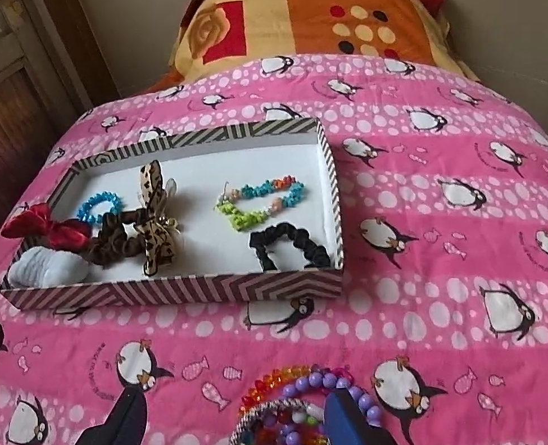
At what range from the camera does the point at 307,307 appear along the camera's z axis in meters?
0.254

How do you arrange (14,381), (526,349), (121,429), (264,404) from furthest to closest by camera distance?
(14,381)
(526,349)
(264,404)
(121,429)

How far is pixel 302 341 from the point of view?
9.16 inches

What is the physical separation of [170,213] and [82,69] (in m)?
0.672

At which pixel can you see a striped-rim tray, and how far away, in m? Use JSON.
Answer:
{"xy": [171, 291], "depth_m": 0.251}

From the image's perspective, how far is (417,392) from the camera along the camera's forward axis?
7.63 inches

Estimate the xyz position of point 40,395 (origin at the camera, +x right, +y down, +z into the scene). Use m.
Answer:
(-0.196, 0.136, 0.214)

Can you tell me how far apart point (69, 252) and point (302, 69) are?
1.385ft

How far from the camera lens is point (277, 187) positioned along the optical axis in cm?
35.2

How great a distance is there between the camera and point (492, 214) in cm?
30.9

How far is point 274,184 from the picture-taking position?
35.1 cm

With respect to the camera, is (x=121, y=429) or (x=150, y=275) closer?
(x=121, y=429)

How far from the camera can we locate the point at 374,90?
47.3 centimetres

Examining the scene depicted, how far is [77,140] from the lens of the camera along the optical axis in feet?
1.711

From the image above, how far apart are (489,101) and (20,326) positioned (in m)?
0.698

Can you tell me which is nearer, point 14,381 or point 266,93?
point 14,381

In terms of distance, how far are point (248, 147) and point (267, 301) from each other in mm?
223

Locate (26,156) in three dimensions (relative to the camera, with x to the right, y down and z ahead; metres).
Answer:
(-0.519, -0.178, 0.607)
